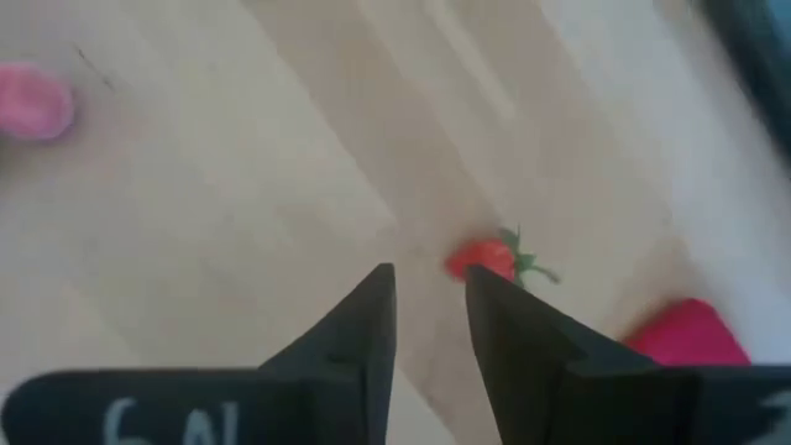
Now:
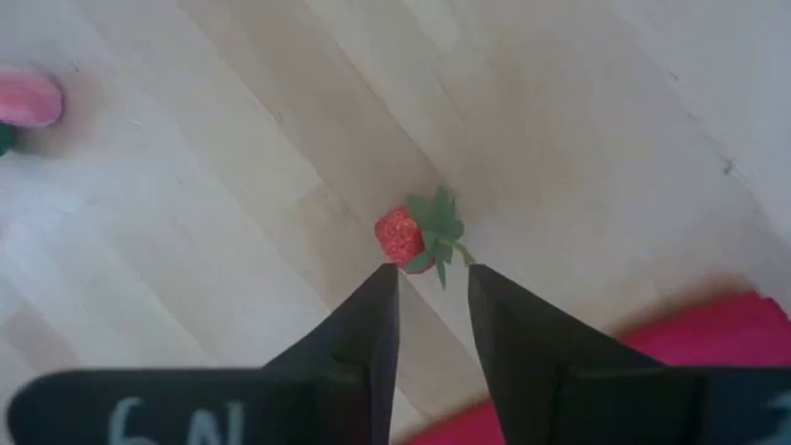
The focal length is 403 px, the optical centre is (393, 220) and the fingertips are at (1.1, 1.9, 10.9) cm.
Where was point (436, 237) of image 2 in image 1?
[519, 266]
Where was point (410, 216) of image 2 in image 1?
[504, 246]
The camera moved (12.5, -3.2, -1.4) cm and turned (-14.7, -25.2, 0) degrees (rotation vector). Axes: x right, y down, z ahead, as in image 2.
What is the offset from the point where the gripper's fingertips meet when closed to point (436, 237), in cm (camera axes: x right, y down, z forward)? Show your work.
Match in image 1: (519, 266)
Lens distortion: small
Without the rotation = (519, 266) rotated by (14.7, 25.2, 0) degrees = (765, 158)
Parallax in x = 765 - 436 = 329 px
Pixels from centre = 765 - 393 = 372 px
Depth = (focal length × move right - pixels from centre × move ahead) / parallax = (403 × 12.5 - 372 × (-1.4)) / 329 = (5037.5 - (-520.8)) / 329 = 5558.3 / 329 = 16.9 cm
Right of the camera = (x - centre x) × depth / focal length = (436 - 393) × 16.9 / 403 = 1.8 cm
Down from the camera = (y - centre y) × depth / focal length = (237 - 220) × 16.9 / 403 = 0.7 cm
From the fingertips = (right, down, depth) - fingertips = (1.8, 0.7, 16.9) - (1.1, 1.9, 10.9) = (0.7, -1.2, 6.0) cm
Between the fingers? no
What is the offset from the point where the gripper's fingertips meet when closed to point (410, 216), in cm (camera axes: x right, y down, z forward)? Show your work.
Match in image 1: (504, 246)
Lens distortion: small
Without the rotation = (504, 246) rotated by (14.7, 25.2, 0) degrees = (744, 132)
Parallax in x = 744 - 410 = 334 px
Pixels from centre = 744 - 393 = 351 px
Depth = (focal length × move right - pixels from centre × move ahead) / parallax = (403 × 12.5 - 351 × (-1.4)) / 334 = (5037.5 - (-491.4)) / 334 = 5528.9 / 334 = 16.6 cm
Right of the camera = (x - centre x) × depth / focal length = (410 - 393) × 16.6 / 403 = 0.7 cm
Down from the camera = (y - centre y) × depth / focal length = (216 - 220) × 16.6 / 403 = -0.2 cm
From the fingertips = (right, down, depth) - fingertips = (0.7, -0.2, 16.6) - (1.1, 1.9, 10.9) = (-0.4, -2.1, 5.7) cm
Between the fingers? no
